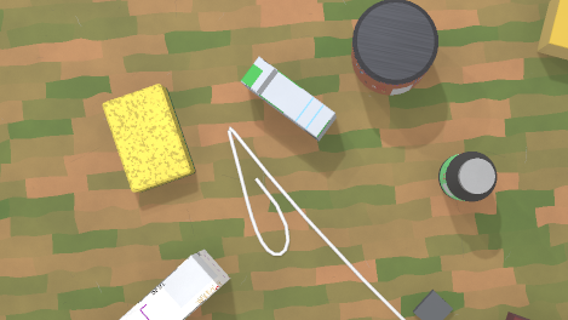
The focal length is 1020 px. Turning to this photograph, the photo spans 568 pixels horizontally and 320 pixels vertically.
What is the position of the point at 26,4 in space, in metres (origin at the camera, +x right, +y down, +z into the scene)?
(-0.244, -0.148, 0.992)

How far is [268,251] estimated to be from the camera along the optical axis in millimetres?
970

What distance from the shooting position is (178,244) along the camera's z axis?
3.210 ft

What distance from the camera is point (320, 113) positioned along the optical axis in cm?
90.1

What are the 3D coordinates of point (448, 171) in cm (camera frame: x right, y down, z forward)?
(14.3, 1.0, 88.2)

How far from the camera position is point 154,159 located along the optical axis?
94.5cm

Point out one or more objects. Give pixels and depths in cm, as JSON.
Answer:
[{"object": "box", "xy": [288, 98], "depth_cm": 90.3}, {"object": "can", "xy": [394, 46], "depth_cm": 86.1}, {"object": "block", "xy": [432, 309], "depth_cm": 95.0}]

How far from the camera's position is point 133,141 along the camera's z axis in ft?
3.105

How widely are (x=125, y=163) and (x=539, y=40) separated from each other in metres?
0.407

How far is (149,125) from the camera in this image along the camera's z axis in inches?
37.24

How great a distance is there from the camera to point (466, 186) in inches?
33.34

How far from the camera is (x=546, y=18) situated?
3.123ft
